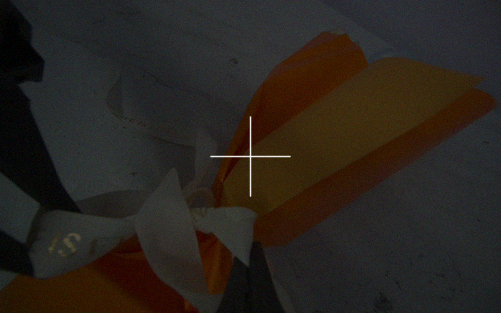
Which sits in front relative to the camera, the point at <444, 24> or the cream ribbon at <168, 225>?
cream ribbon at <168, 225>
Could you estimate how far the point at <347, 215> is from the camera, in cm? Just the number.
20.2
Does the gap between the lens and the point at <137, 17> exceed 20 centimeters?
Yes
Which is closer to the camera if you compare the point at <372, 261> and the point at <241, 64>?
point at <372, 261>
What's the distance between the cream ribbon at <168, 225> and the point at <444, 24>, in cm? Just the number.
51.2
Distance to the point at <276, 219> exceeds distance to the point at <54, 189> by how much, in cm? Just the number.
3.9
